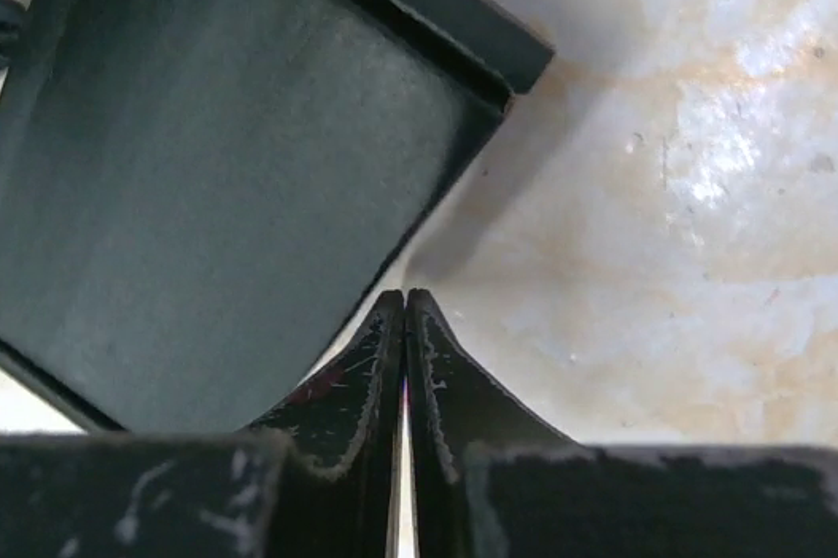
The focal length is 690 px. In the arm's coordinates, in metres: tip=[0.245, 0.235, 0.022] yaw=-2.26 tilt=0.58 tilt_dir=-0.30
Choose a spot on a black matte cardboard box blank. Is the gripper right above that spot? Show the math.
Black matte cardboard box blank: at (267, 75)
Spot straight below the gripper: (415, 286)
Gap right in the image ~ -0.020 m
Gap up in the image ~ 0.051 m
Image right, in the arm's axes = (cos(yaw), sin(yaw)) = (cos(-2.26), sin(-2.26)) = (-0.636, -0.772)
Image up, in the arm's axes = (-sin(yaw), cos(yaw)) = (0.772, -0.636)
Move = gap right * image right + gap up * image up = -0.020 * (-0.636, -0.772) + 0.051 * (0.772, -0.636) = (0.052, -0.017) m
Goal = tip + move = (0.245, 0.235) + (0.052, -0.017) = (0.297, 0.218) m
Distance to move = sqrt(0.052**2 + (-0.017)**2) = 0.055 m
Lined up (within 0.02 m)? 0.055 >= 0.02, so no
